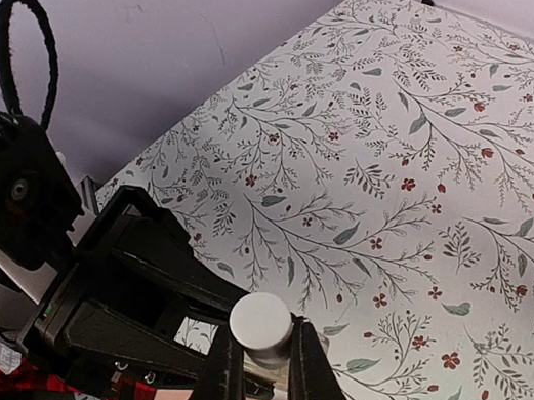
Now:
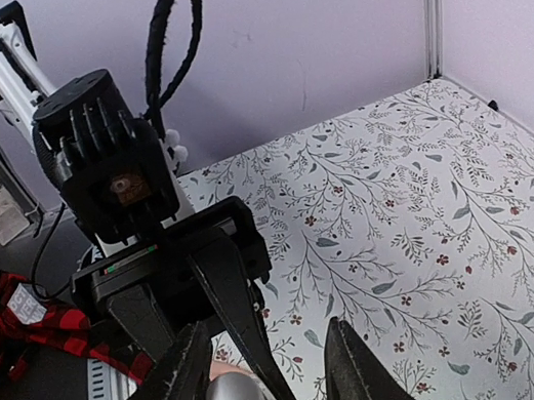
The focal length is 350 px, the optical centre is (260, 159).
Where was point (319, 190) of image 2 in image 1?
[254, 144]
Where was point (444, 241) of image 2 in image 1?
[405, 162]
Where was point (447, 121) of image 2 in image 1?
[379, 30]
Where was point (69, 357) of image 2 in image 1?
[56, 395]
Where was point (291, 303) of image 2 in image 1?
[249, 278]
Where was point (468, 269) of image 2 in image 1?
[441, 187]
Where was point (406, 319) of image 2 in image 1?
[381, 265]
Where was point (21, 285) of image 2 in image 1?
out of view
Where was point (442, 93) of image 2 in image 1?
[368, 4]
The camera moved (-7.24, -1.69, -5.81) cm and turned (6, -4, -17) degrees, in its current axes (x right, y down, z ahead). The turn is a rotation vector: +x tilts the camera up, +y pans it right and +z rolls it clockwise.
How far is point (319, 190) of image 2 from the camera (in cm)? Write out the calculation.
Same point in image 1: (254, 144)
Lens distortion: small
Without the rotation = (254, 144) rotated by (-6, 4, 17) degrees = (277, 183)
Parallax in x = 277 - 319 = -42 px
Pixels from centre = 277 - 260 = 17 px
Depth = (focal length * move right - pixels from centre * move ahead) / parallax = (350 * (-7.24) - 17 * (-5.81)) / (-42) = (-2534 - (-98.77)) / (-42) = -2435.23 / (-42) = 58.0 cm
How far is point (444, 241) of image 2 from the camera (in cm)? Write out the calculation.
Same point in image 1: (405, 162)
Lens distortion: too large to triangulate
Depth by eye: about 43.1 cm
